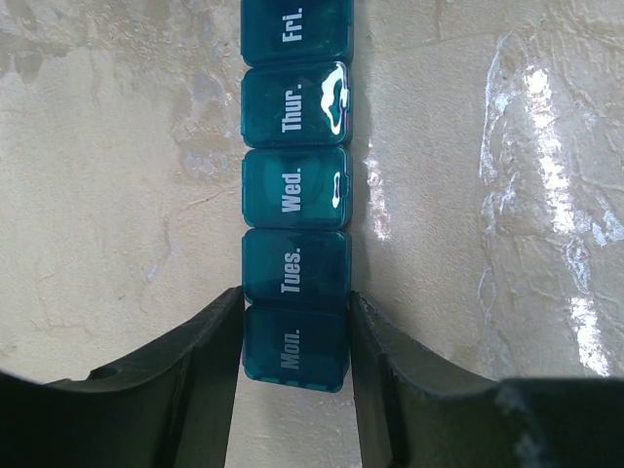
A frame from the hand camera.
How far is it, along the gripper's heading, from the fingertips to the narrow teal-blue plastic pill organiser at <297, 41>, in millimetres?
55 mm

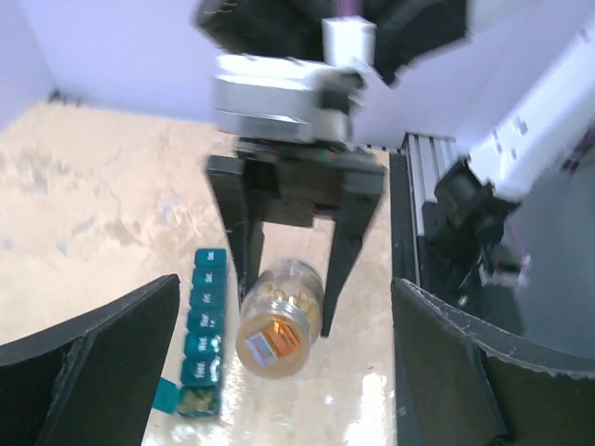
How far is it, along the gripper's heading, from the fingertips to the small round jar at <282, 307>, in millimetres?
16 mm

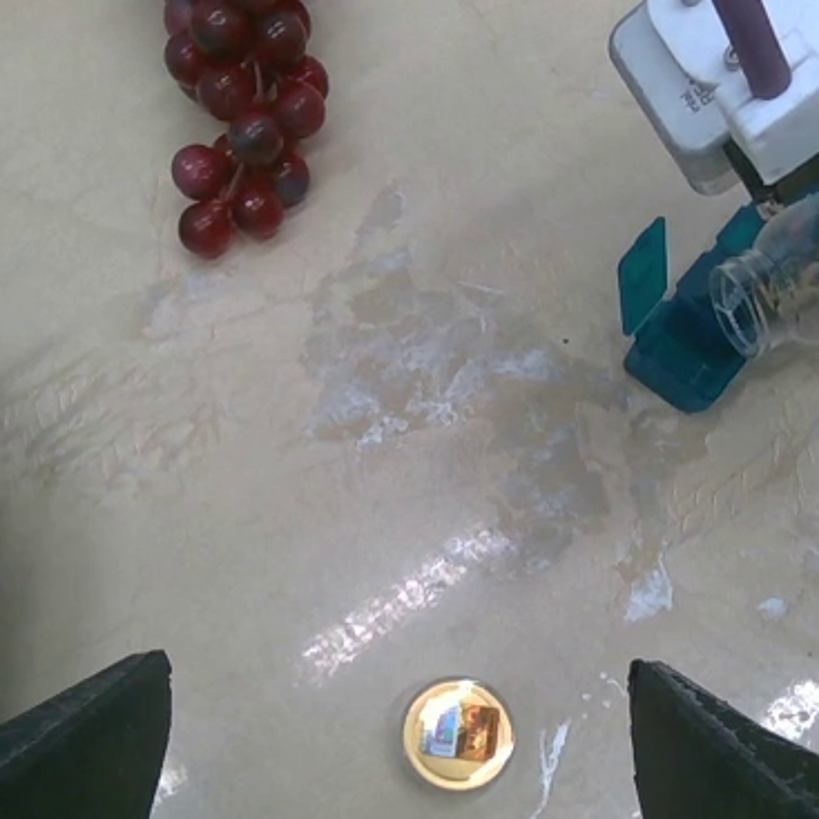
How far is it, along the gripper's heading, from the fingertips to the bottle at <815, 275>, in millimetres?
175 mm

